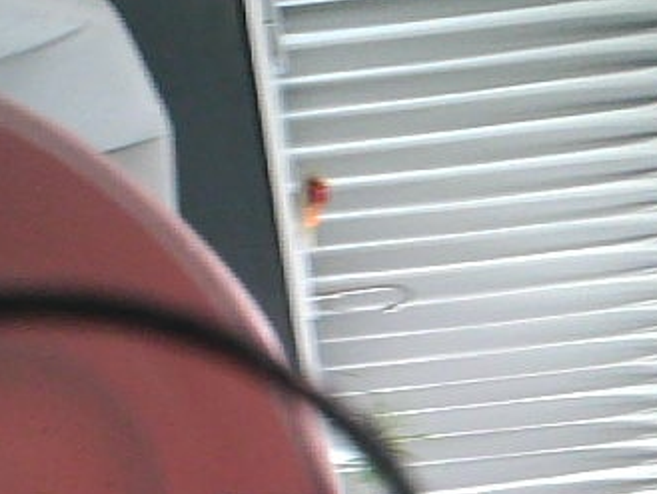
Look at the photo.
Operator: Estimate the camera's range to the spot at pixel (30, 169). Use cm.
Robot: approx. 12.9 centimetres
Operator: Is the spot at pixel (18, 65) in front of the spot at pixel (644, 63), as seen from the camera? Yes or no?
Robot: yes
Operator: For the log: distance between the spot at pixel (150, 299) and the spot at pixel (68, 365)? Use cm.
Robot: approx. 4.0 centimetres
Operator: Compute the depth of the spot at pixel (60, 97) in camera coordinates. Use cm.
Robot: approx. 103.1 centimetres
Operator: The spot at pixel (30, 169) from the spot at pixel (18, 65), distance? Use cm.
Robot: approx. 91.4 centimetres
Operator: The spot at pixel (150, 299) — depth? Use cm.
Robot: approx. 13.4 centimetres
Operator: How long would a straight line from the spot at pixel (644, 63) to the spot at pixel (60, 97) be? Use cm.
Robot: approx. 322.4 centimetres
